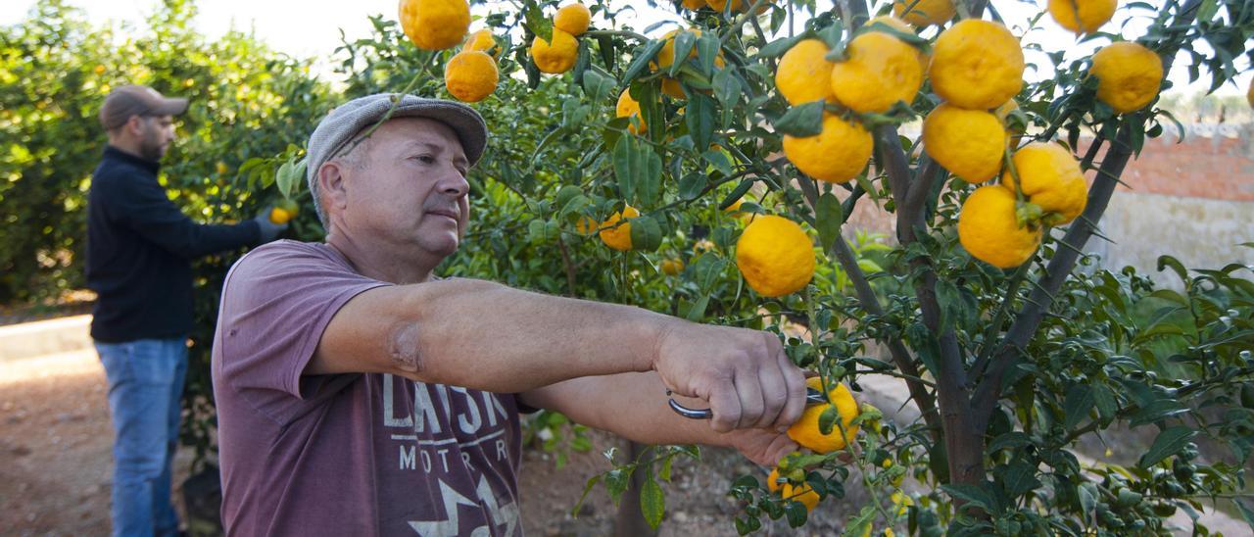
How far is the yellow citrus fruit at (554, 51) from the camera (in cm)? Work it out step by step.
Edge pixels: (529, 51), (577, 51)
Real size ≈ 6.0 cm
Apparent size = 577 − 529 = 48 px
Focal length ≈ 910 px
Distance from the camera = focal length × real size ÷ apparent size = 910 × 6.0 ÷ 48 = 113.8 cm
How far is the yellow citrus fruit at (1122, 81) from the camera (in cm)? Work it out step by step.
Edge pixels: (1090, 72), (1164, 72)
Real size ≈ 8.4 cm
Apparent size = 1164 − 1090 = 74 px
Distance from the camera = focal length × real size ÷ apparent size = 910 × 8.4 ÷ 74 = 103.3 cm
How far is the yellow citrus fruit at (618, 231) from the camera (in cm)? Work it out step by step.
Edge pixels: (629, 205), (619, 251)
Real size ≈ 6.4 cm
Apparent size = √((629 − 619)² + (251 − 205)²) = 47 px
Distance from the camera = focal length × real size ÷ apparent size = 910 × 6.4 ÷ 47 = 123.9 cm
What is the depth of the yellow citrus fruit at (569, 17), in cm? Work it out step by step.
Edge pixels: (552, 19), (591, 19)
Real size ≈ 4.8 cm
Apparent size = 591 − 552 = 39 px
Distance from the camera = focal length × real size ÷ apparent size = 910 × 4.8 ÷ 39 = 112.0 cm
